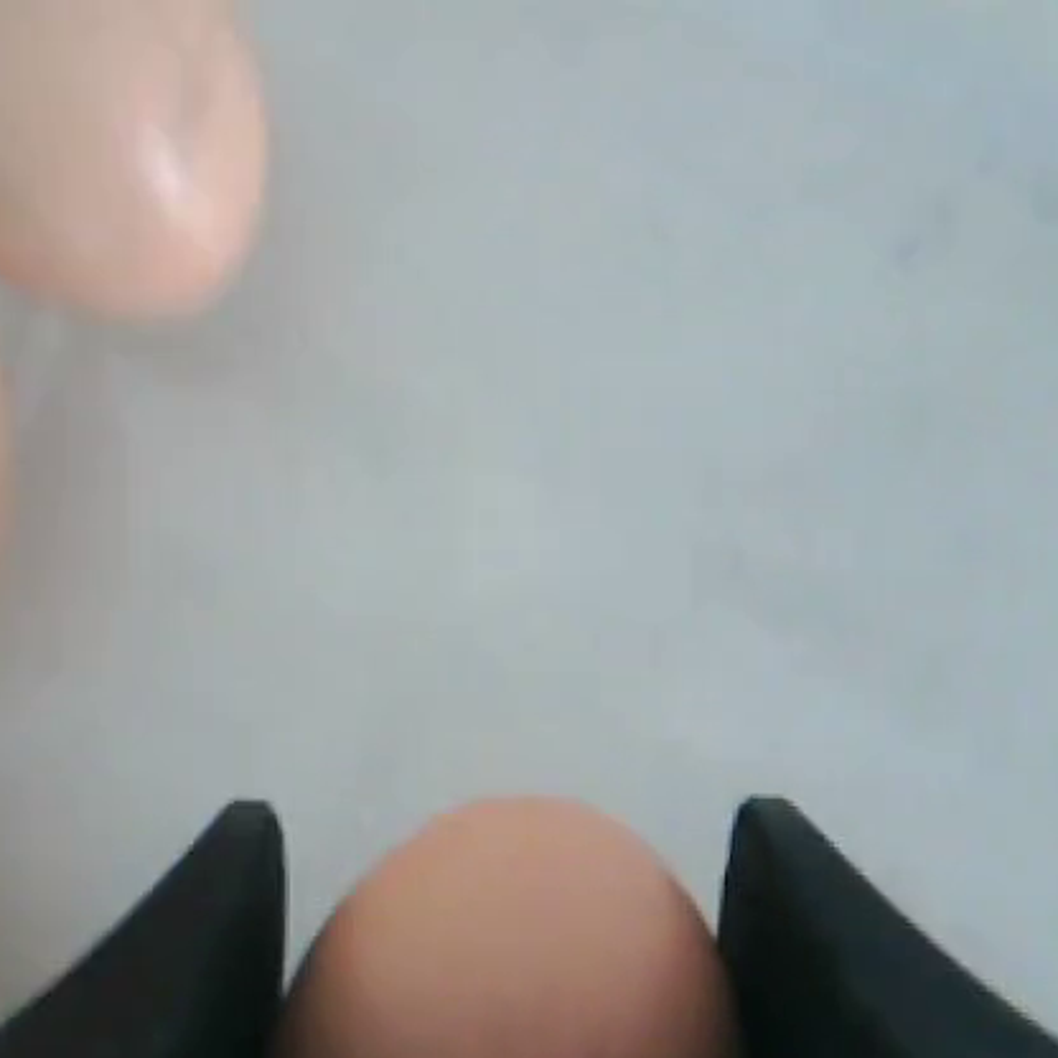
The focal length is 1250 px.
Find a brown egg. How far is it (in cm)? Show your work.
Pixel: (509, 1041)
Endpoints: (288, 1009), (731, 1009)
Apparent size = 731 - 288 = 443 px
Actual size ≈ 3.6 cm
Distance from the camera = focal length × actual size / apparent size = 1250 × 3.6 / 443 = 10.2 cm
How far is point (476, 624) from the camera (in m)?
0.165
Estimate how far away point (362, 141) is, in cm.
16.6
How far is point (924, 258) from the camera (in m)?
0.165
